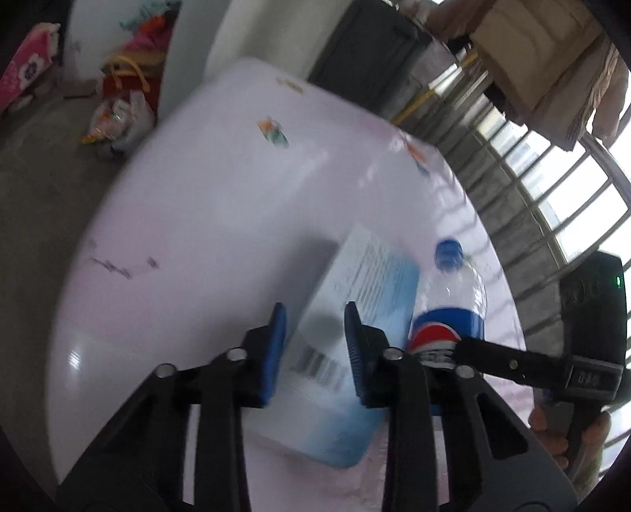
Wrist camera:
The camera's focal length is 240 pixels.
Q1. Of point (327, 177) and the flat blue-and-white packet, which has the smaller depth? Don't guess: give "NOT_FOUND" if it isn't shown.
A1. The flat blue-and-white packet is nearer.

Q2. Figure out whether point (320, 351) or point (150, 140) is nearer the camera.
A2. Should be point (320, 351).

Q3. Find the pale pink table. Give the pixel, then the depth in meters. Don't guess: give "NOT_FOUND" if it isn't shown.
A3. (190, 221), 0.15 meters

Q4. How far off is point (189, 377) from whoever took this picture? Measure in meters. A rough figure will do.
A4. 0.07 meters.

